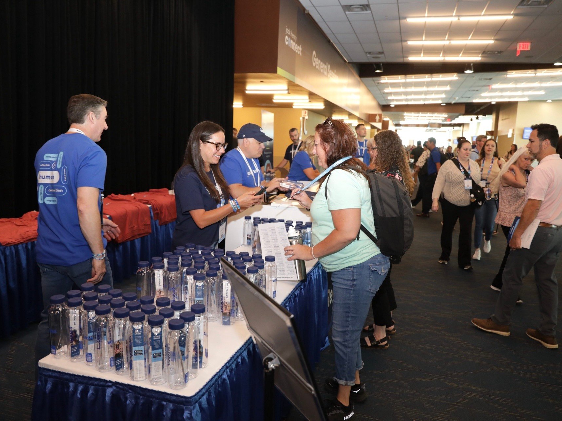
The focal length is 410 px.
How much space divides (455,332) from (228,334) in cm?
247

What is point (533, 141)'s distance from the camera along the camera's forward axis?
2.89 m

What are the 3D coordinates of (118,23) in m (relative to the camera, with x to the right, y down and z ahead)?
(-1.81, -2.09, 4.57)

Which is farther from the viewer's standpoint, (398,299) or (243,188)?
(398,299)

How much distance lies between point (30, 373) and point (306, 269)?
5.81 feet

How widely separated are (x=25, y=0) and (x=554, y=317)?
4.90 m

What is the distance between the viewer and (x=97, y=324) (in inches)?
49.9

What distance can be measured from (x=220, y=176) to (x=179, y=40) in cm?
379

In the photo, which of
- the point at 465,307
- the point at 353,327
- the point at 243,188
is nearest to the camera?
the point at 353,327

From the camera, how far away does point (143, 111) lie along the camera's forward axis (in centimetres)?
504

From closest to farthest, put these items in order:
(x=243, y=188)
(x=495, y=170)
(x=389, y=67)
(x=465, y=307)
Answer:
(x=243, y=188), (x=465, y=307), (x=495, y=170), (x=389, y=67)

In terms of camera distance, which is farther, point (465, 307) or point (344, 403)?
point (465, 307)

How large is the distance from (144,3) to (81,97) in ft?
11.9

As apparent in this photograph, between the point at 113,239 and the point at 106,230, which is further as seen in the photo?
the point at 113,239

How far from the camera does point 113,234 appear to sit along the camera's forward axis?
2.41m

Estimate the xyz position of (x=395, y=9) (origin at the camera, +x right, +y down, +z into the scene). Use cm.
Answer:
(187, -328, 658)

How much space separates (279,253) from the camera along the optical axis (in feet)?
6.65

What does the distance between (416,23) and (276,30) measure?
2835mm

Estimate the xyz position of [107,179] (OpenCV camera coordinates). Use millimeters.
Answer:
(-1933, -346, 4560)

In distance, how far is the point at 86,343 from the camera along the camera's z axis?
4.18ft

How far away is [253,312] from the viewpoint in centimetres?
103

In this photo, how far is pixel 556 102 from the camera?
18070mm

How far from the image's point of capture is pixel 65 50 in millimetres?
3849
